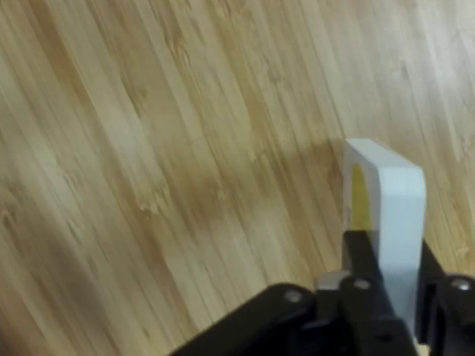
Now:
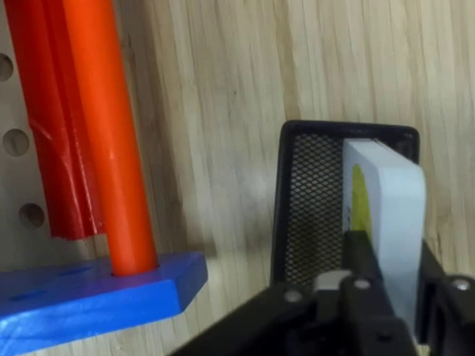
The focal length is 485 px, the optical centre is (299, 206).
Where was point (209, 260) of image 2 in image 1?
out of view
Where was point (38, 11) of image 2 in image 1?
out of view
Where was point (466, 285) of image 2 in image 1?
on the gripper
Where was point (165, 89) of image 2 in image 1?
out of view
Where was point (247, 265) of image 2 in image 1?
out of view
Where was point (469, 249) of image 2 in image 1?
out of view
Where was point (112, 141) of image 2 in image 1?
out of view
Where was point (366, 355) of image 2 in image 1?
on the gripper
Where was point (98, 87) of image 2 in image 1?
out of view
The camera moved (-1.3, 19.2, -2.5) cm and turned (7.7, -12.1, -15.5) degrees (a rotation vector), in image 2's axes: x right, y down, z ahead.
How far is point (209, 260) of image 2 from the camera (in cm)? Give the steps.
Same point in image 1: out of view, so can't triangulate
Depth by eye: about 27.9 cm
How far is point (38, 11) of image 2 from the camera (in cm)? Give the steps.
Same point in image 1: out of view, so can't triangulate
Depth by eye: about 25.5 cm
